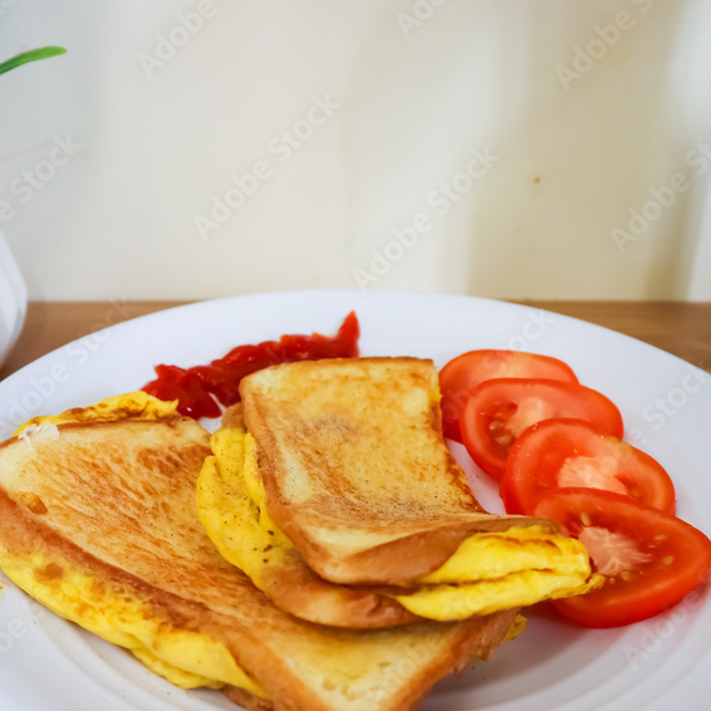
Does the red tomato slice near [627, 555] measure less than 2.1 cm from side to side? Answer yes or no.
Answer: No
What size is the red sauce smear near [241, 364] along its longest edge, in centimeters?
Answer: 7.7 cm
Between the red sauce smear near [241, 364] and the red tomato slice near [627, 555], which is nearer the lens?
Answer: The red tomato slice
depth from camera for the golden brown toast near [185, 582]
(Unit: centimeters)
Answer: 25.0 cm
